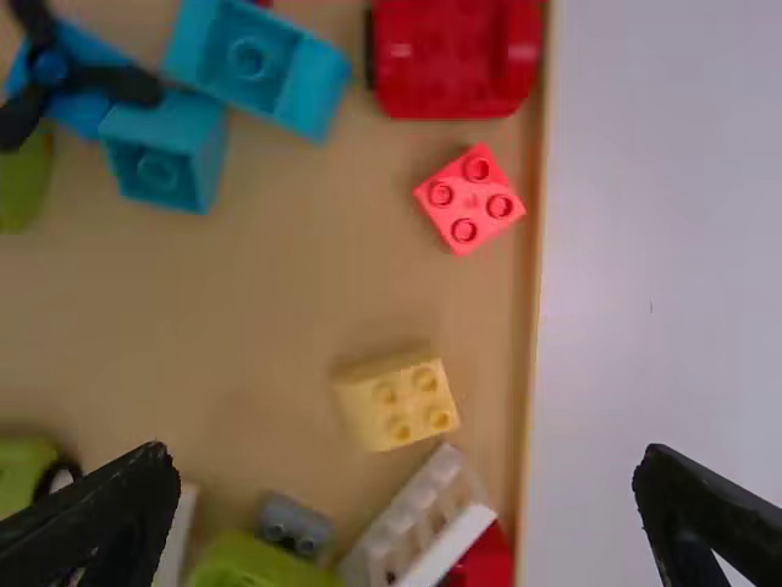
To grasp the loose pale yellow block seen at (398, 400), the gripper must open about 46 millimeters.
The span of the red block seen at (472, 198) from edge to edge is 33 millimeters.
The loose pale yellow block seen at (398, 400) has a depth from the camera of 195 millimeters.
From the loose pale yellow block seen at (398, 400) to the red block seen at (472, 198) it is 85 millimeters.
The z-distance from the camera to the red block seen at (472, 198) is 181 millimeters.
